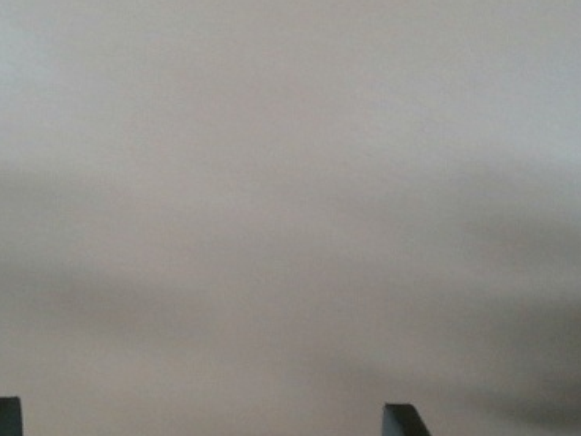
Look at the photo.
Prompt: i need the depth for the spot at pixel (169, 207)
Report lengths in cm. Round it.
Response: 39 cm.

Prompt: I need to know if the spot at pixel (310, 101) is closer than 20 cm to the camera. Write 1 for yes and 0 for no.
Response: 0

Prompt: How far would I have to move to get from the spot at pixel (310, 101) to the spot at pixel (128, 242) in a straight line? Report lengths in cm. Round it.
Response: 15 cm.

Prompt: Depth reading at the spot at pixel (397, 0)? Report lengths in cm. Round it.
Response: 39 cm.

